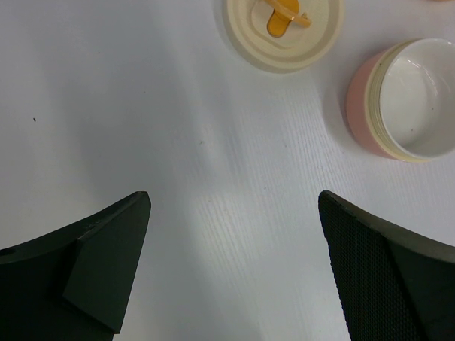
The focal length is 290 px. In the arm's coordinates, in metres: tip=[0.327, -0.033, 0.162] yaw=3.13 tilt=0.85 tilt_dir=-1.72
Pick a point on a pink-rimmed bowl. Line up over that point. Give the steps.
Pink-rimmed bowl: pixel (406, 100)
Spot straight below the gripper: (211, 175)
Error right in the picture ≈ 0.202 m
Error up in the picture ≈ 0.075 m
Picture right, in the arm's axes = (cos(yaw), sin(yaw)) = (cos(3.13), sin(3.13)) = (-1.000, 0.012)
Picture up, in the arm's axes = (-sin(yaw), cos(yaw)) = (-0.012, -1.000)
Move = error right × picture right + error up × picture up = 0.202 × (-1.000, 0.012) + 0.075 × (-0.012, -1.000) = (-0.203, -0.073) m
Target = tip + move = (0.327, -0.033) + (-0.203, -0.073) = (0.124, -0.106) m
Distance to move = √((-0.203)² + (-0.073)²) = 0.216 m
Lined up already (within 0.02 m)? 0.216 ≥ 0.02, so no
